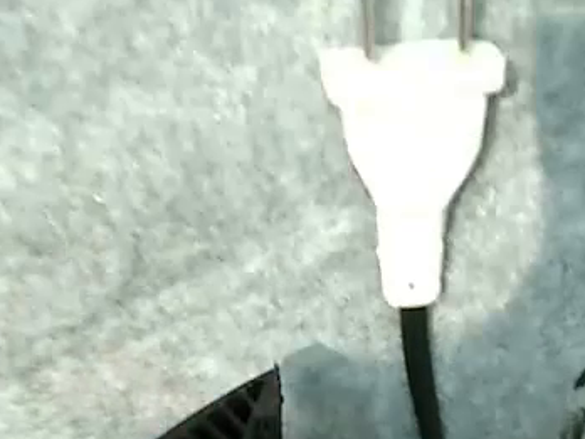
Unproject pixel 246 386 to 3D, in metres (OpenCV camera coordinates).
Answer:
(-0.007, 0.026, 0.119)

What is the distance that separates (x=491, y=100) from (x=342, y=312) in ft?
0.135

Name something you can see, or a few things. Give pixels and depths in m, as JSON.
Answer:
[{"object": "loose white two-prong plug", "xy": [414, 153], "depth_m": 0.113}]

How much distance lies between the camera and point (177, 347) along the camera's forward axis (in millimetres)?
128

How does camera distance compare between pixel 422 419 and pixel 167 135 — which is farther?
pixel 422 419

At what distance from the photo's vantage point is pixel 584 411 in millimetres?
109

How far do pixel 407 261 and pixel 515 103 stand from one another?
0.095 ft

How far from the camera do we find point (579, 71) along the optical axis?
11.0 centimetres

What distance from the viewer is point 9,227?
0.119m

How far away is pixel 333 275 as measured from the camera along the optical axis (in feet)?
0.401

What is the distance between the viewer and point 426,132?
112 millimetres

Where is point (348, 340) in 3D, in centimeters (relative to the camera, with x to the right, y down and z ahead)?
(1.0, 2.1, 12.7)

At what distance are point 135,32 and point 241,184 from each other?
26 mm

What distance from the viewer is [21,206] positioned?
117mm

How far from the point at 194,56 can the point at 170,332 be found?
1.80 inches

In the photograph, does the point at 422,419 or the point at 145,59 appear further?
the point at 422,419

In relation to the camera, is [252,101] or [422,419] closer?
[252,101]

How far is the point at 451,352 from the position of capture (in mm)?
128
